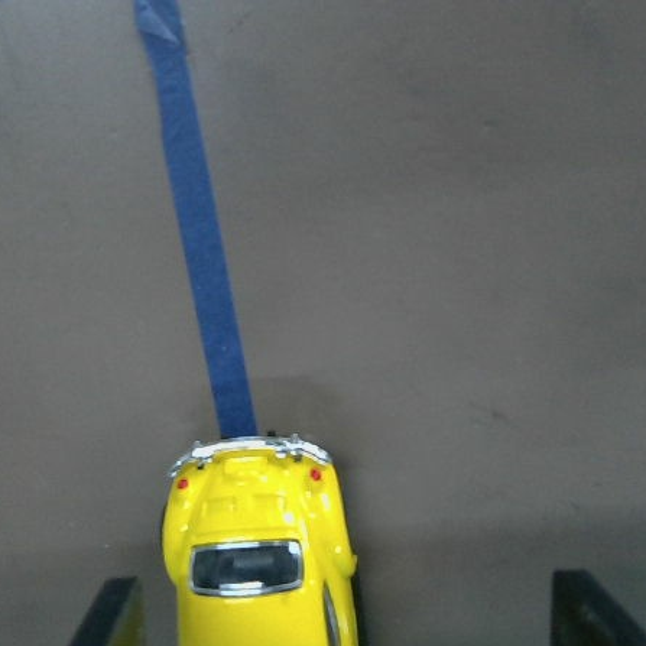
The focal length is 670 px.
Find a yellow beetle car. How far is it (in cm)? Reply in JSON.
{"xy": [256, 549], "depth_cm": 15.3}
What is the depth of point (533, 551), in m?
0.176
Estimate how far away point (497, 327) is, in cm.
16.5
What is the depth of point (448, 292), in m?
0.164
